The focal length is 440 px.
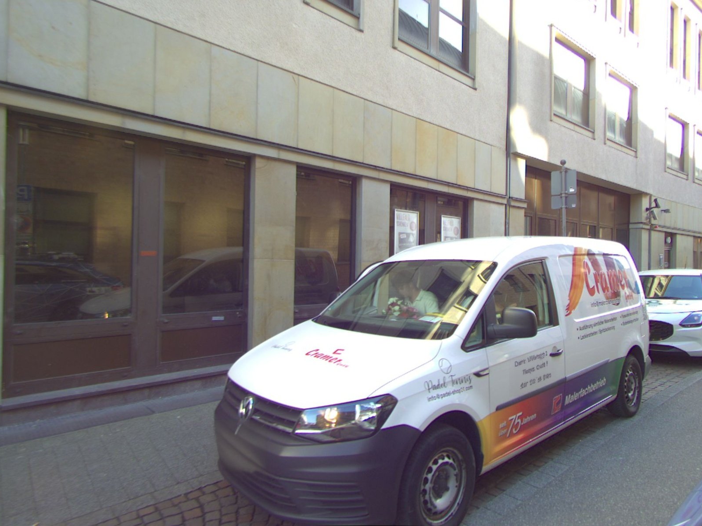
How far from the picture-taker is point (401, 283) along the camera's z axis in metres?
4.16

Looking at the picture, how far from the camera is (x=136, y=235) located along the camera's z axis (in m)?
4.79

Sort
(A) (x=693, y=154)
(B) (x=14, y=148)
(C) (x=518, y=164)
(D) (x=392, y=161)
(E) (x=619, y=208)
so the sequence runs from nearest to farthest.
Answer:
(B) (x=14, y=148) < (D) (x=392, y=161) < (C) (x=518, y=164) < (E) (x=619, y=208) < (A) (x=693, y=154)

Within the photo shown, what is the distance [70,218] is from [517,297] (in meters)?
4.27

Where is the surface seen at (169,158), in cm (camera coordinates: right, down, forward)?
(-204, -113, 501)

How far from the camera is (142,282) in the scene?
484 centimetres

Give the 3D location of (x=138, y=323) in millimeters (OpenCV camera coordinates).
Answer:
(-2284, 632, 4828)

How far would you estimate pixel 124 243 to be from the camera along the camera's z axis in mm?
4780

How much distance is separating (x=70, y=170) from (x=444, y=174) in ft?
19.0

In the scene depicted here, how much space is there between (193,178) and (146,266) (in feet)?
3.64

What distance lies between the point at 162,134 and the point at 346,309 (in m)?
2.81

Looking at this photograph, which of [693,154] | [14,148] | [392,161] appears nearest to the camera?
[14,148]

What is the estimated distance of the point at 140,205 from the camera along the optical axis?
482 cm

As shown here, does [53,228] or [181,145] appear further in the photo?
[181,145]

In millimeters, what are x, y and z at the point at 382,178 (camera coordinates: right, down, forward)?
(521, -1314, 6969)

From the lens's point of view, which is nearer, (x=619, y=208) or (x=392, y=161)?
(x=392, y=161)

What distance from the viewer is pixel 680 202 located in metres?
16.0

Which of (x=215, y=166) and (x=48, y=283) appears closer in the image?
(x=48, y=283)

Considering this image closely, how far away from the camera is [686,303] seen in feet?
21.6

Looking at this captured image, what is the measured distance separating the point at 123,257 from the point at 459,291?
11.7 ft

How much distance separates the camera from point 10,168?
4.09 m

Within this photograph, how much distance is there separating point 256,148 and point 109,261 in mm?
2092

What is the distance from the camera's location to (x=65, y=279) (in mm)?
4407
